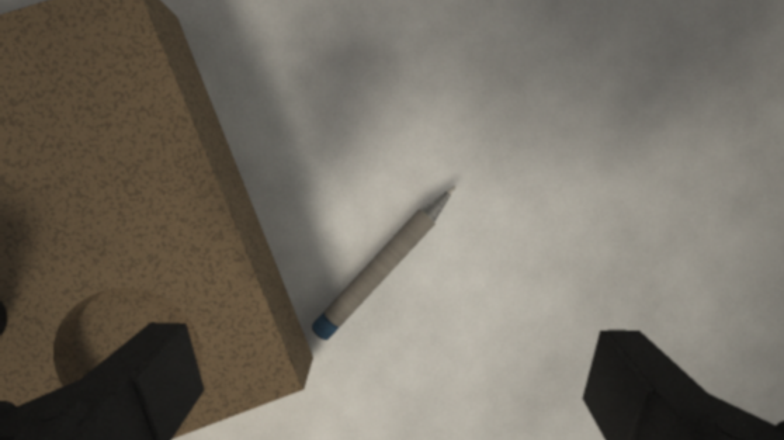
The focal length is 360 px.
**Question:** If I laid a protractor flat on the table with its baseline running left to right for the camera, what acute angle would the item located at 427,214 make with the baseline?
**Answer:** 47 degrees

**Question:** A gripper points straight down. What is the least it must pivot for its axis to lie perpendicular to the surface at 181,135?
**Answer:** 0 degrees

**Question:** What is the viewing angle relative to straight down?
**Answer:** 6 degrees

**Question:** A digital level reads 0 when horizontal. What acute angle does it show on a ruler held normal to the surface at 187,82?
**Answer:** 0 degrees

